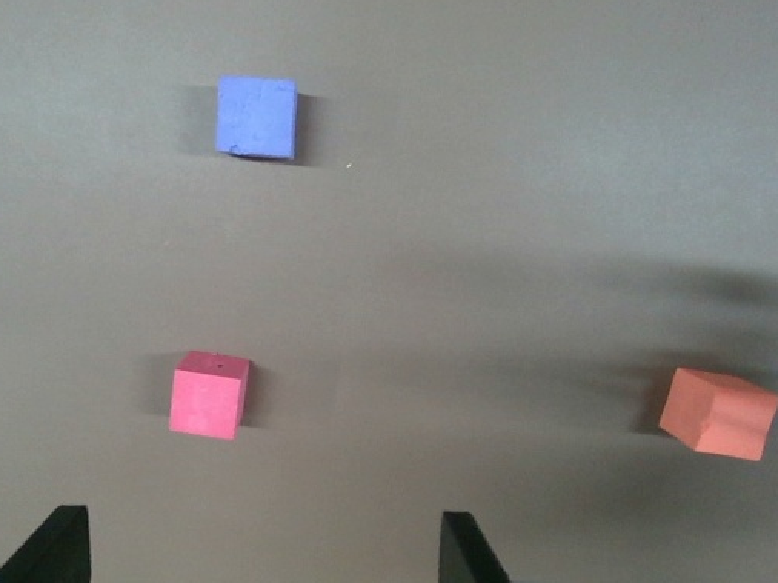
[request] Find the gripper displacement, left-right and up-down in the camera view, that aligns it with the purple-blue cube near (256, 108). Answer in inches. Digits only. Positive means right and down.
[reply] [-1.1, -7.9]
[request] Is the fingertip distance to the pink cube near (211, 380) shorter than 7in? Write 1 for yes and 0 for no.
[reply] 0
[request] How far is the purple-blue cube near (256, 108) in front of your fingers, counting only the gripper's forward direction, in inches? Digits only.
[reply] 12.9
